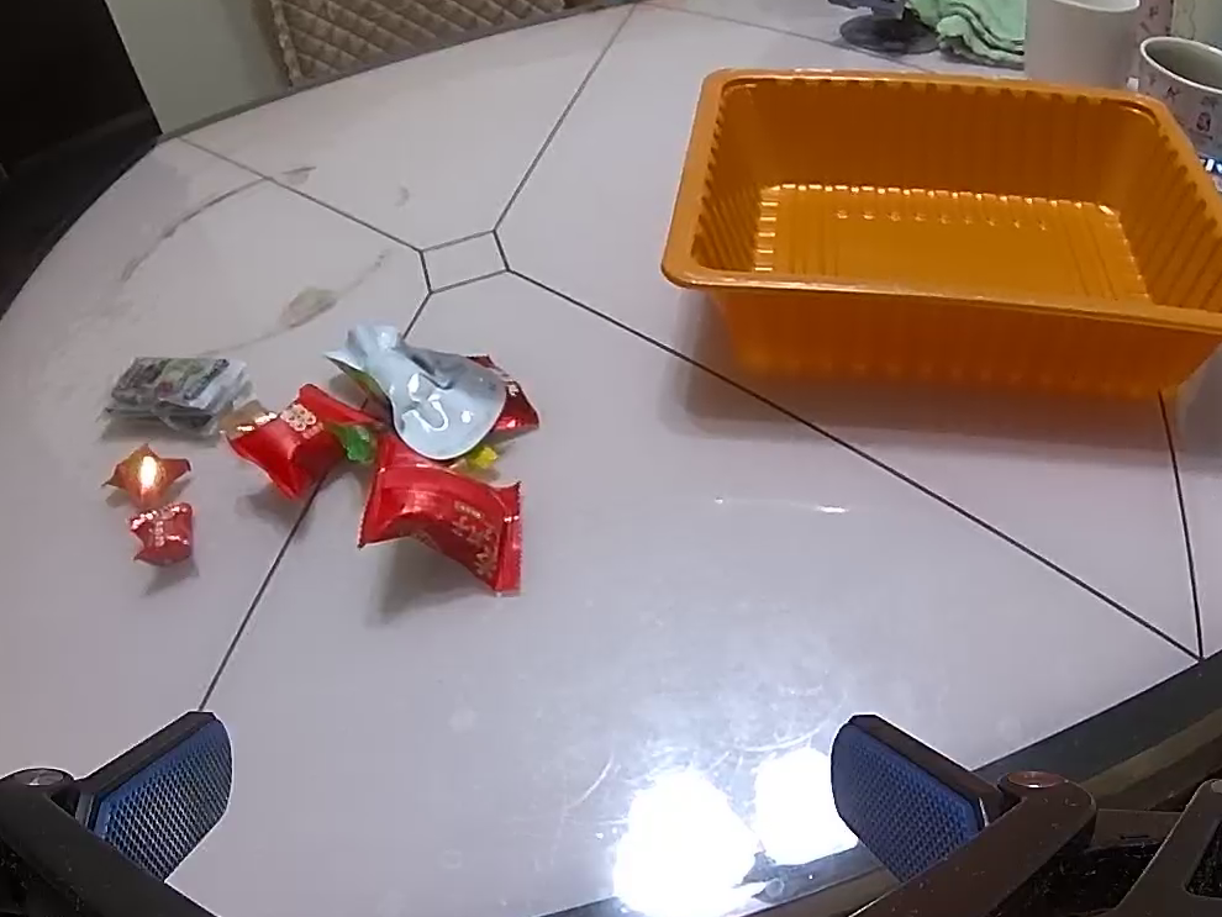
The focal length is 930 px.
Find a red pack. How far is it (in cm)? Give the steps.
Location: (468, 518)
Edge pixels: (370, 487), (521, 540)
Apparent span = √((521 - 370)² + (540 - 487)²) = 160 px
Real span ≈ 6.4 cm
Depth = focal length × real span / apparent span = 930 × 6.4 / 160 = 37.2 cm
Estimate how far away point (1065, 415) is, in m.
0.363
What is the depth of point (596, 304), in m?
0.469
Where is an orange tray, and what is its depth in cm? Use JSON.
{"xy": [920, 228], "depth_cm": 46.1}
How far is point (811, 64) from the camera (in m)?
0.620
